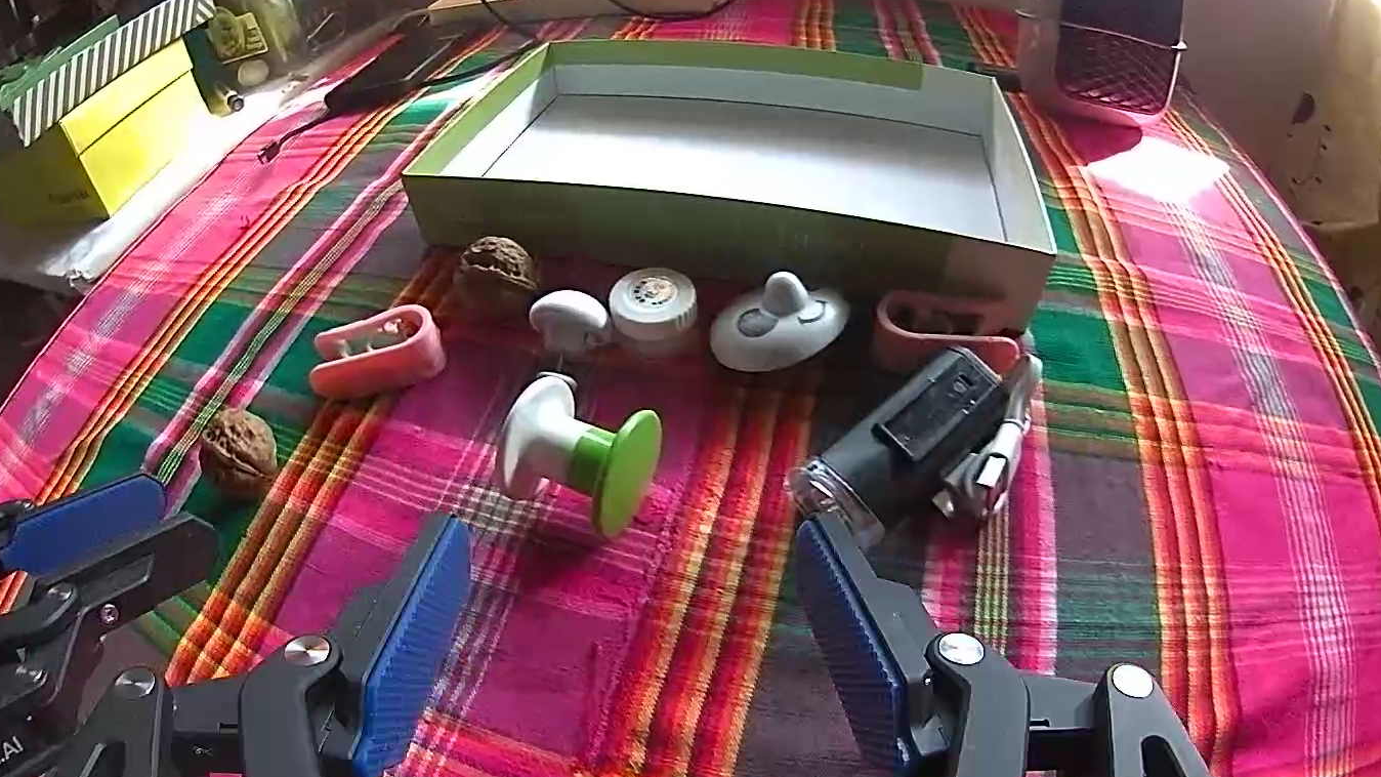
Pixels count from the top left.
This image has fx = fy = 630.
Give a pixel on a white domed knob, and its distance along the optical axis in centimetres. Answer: [778, 321], 17.5 cm
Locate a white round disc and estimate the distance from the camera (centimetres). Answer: [655, 305], 18.8 cm
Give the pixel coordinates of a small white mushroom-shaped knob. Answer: [568, 319]
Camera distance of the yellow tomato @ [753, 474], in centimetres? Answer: I don't see a yellow tomato.
